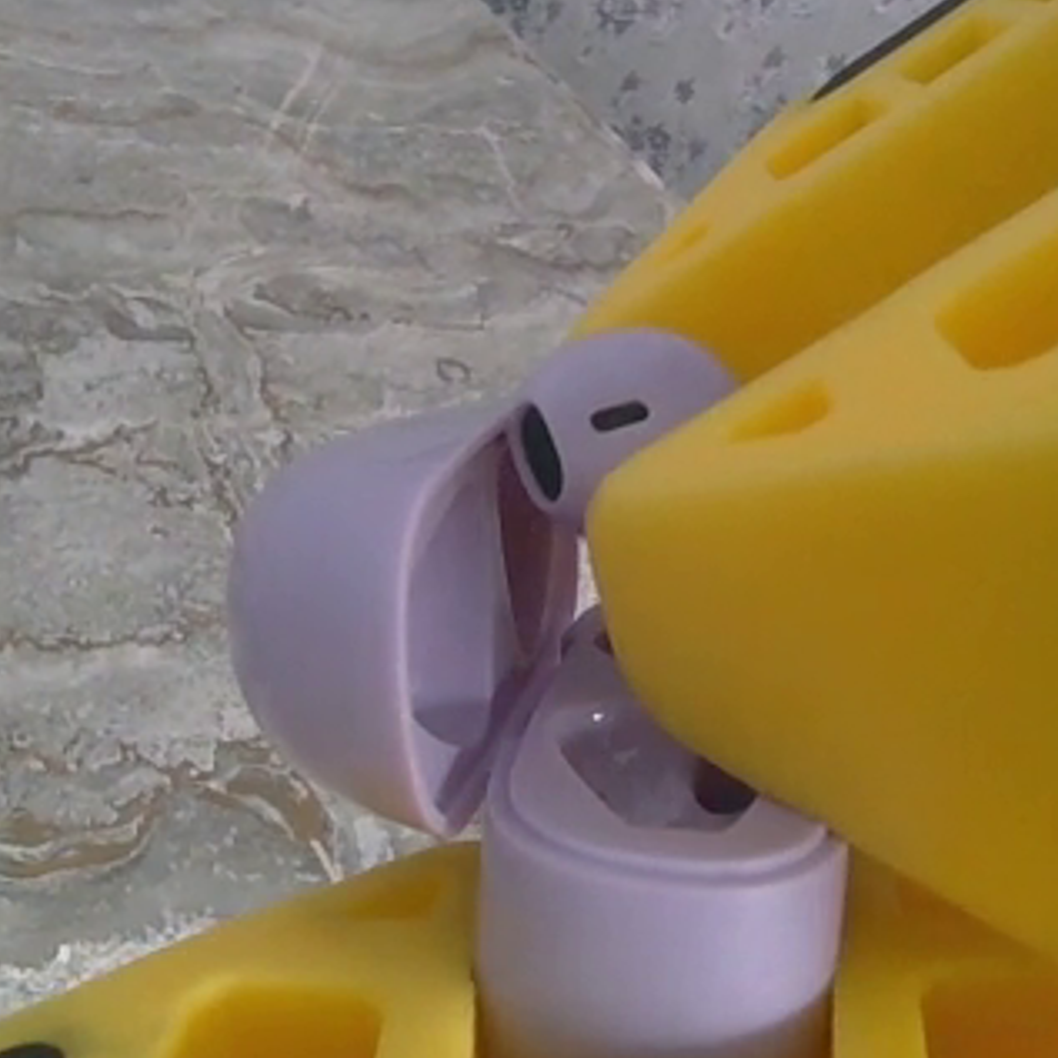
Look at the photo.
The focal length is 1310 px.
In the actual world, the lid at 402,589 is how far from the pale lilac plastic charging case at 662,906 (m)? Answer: It comes to 0.021 meters.
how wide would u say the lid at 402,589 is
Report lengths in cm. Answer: My estimate is 2.0 centimeters.
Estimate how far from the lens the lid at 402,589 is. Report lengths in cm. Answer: 6.9 centimeters or so.
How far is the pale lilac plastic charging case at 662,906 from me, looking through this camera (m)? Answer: Estimated at 0.062 meters.
